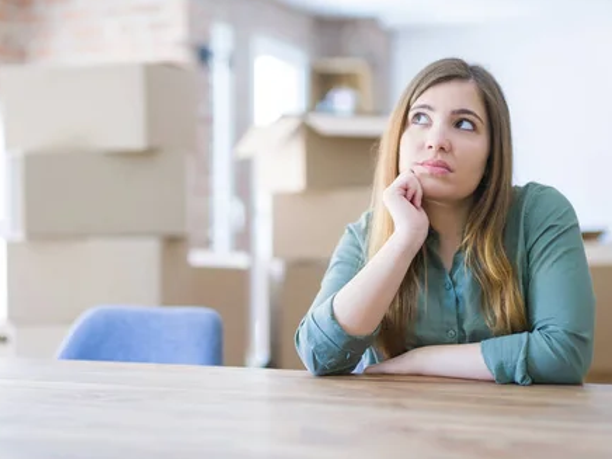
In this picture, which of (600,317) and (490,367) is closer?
(490,367)

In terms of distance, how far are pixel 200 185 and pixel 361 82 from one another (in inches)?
94.3

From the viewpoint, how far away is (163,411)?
1.13m

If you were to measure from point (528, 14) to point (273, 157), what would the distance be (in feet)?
15.0

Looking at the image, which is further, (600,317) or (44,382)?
(600,317)

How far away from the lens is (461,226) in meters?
1.58

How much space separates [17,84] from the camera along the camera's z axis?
2850 mm

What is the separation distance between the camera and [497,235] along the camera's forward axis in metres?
1.51

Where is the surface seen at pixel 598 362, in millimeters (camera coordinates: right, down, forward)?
(758, 346, 2493)

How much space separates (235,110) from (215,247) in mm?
865

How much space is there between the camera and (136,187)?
2833mm

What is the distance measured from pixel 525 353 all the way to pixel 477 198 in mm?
312

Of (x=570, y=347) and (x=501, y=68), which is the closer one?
(x=570, y=347)

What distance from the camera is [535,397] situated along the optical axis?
121 centimetres

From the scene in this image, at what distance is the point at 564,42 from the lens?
7.14 m

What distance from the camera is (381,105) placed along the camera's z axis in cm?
735

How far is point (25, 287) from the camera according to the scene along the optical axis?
291 cm

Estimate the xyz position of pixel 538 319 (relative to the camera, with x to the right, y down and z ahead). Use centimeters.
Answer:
(35, 13, 144)

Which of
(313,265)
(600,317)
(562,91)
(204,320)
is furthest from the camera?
(562,91)

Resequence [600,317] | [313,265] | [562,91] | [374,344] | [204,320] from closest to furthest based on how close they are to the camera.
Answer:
[374,344], [204,320], [600,317], [313,265], [562,91]

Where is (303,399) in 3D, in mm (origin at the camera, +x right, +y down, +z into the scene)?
(-3, 212, 1205)

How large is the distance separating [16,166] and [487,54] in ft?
16.9

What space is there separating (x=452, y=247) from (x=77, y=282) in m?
1.61
